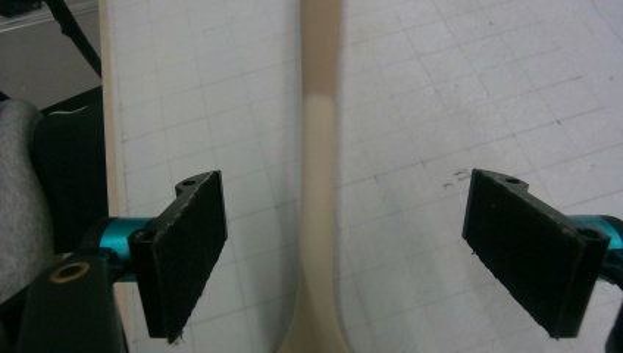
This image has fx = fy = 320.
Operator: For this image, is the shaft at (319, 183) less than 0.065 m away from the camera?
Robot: no
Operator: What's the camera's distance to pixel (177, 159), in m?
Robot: 0.162
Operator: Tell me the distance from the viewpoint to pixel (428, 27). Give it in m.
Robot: 0.180
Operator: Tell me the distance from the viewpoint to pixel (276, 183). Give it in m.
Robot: 0.153
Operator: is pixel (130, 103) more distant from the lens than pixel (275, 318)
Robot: yes
